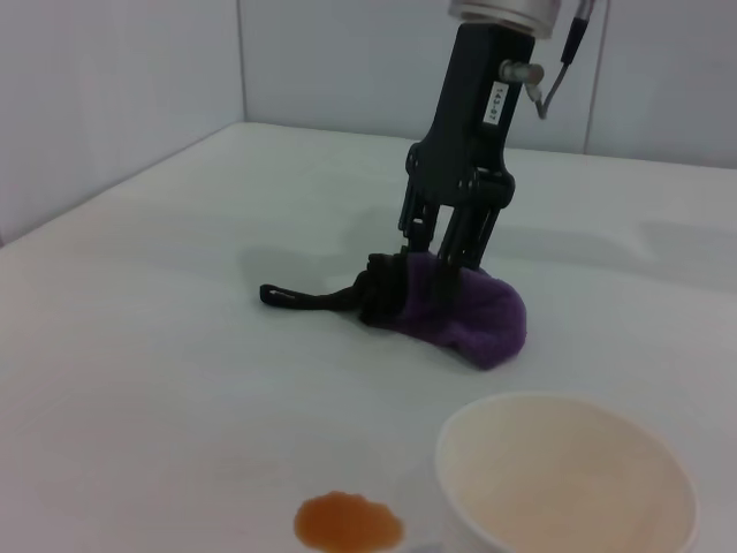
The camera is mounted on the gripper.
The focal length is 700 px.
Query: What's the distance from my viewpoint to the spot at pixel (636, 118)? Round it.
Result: 74 cm
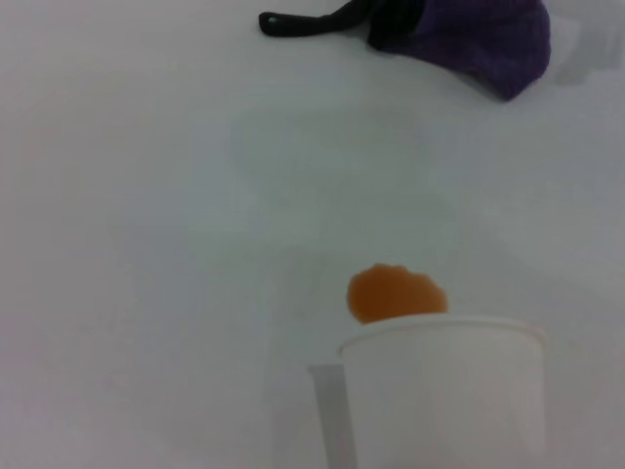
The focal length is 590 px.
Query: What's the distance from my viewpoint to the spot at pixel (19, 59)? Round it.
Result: 36 cm
